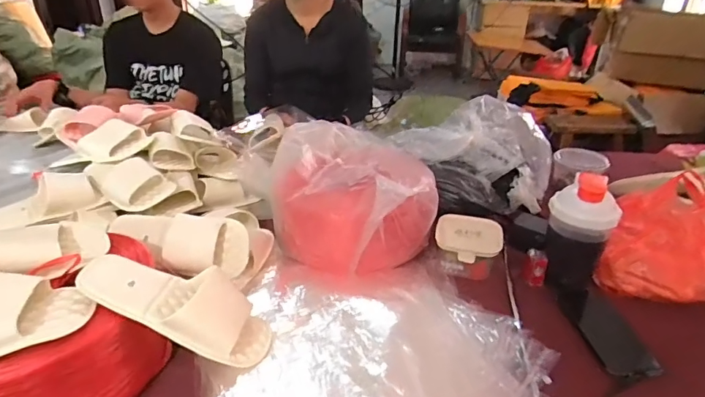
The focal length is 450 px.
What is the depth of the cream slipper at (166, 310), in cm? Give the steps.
Edge pixels: (91, 260), (269, 349)
Actual size across the view ≈ 24.1 cm
Size in the image = sqrt((269 - 91)^2 + (349 - 260)^2) = 199 px
Distance from the camera = focal length * actual size / size in the image = 450 * 24.1 / 199 = 54.5 cm
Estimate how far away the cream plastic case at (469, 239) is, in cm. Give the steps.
Edge pixels: (434, 238), (503, 238)
Actual size across the view ≈ 12.2 cm
Size in the image = 503 - 434 = 69 px
Distance from the camera = focal length * actual size / size in the image = 450 * 12.2 / 69 = 79.6 cm
